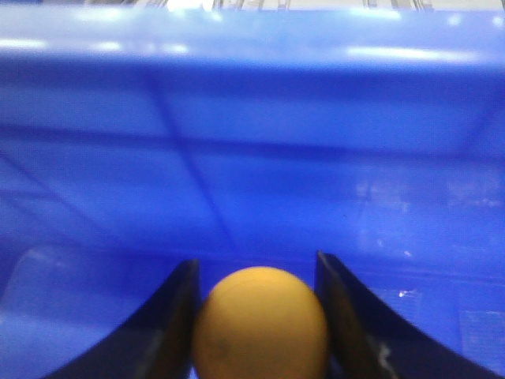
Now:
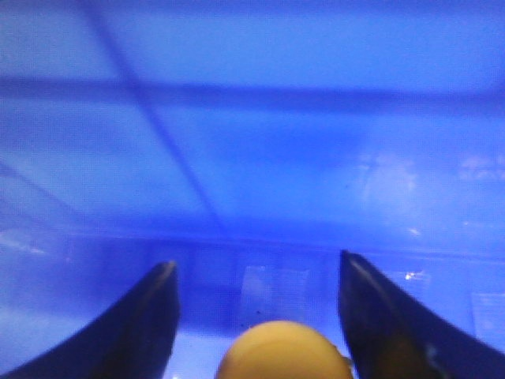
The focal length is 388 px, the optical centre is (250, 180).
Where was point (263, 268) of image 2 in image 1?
hidden
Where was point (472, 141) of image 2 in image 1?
[448, 186]
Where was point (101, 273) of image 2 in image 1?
[122, 286]
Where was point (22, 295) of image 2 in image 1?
[50, 305]
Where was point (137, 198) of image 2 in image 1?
[162, 220]
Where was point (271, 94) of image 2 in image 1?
[286, 148]
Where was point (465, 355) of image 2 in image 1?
on the gripper
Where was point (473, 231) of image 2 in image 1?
[457, 255]
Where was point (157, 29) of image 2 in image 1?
[204, 105]
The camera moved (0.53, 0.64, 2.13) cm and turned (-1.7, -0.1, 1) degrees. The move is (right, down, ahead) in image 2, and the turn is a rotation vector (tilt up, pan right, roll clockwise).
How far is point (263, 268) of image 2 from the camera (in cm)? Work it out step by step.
Match in image 1: hidden, so can't triangulate
Depth ≈ 19.0 cm
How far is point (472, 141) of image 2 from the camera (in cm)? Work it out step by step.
Match in image 1: (448, 186)
Lens distortion: small
With the camera's turn undone = (448, 186) rotated by (1.7, 0.1, -1) degrees = (449, 171)
Parallax in y = 171 − 141 = 30 px
Pixels from centre = 171 − 180 = -9 px
Depth = (focal length × move down − pixels from centre × move ahead) ÷ parallax = (388 × 0.64 − (-9) × 2.13) ÷ 30 = (248.32 − (-19.17)) ÷ 30 = 267.49 ÷ 30 = 8.9 cm
